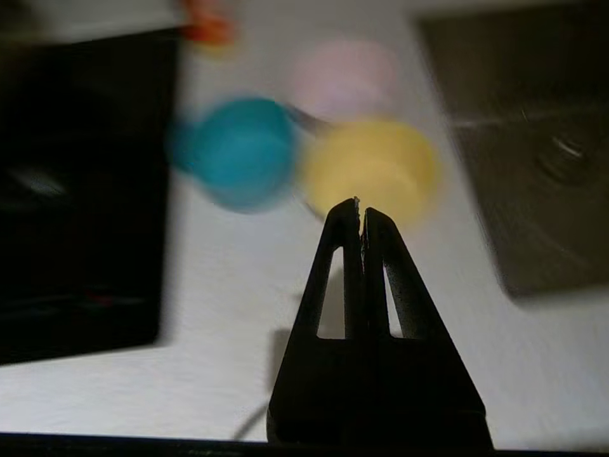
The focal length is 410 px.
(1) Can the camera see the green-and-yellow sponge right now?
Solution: No
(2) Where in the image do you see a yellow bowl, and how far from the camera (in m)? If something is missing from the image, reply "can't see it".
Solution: [373, 167], 0.41 m
